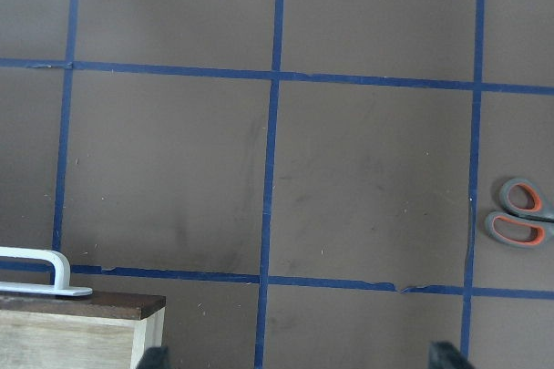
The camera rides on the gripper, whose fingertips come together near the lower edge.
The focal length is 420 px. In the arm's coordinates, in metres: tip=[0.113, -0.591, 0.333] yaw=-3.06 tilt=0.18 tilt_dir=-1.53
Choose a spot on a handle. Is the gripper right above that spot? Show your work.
Handle: pixel (540, 211)
Where the gripper would land: (276, 271)
Gap right in the picture ≈ 0.305 m
Gap up in the picture ≈ 0.063 m
Picture right, in the arm's axes = (cos(yaw), sin(yaw)) = (cos(-3.06), sin(-3.06)) = (-0.997, -0.082)
Picture up, in the arm's axes = (-sin(yaw), cos(yaw)) = (0.082, -0.997)
Move = gap right × picture right + gap up × picture up = 0.305 × (-0.997, -0.082) + 0.063 × (0.082, -0.997) = (-0.299, -0.088) m
New position = tip + move = (0.113, -0.591) + (-0.299, -0.088) = (-0.186, -0.679) m
Distance to move = √((-0.299)² + (-0.088)²) = 0.312 m
Lined up (within 0.02 m)? 0.312 ≥ 0.02, so no
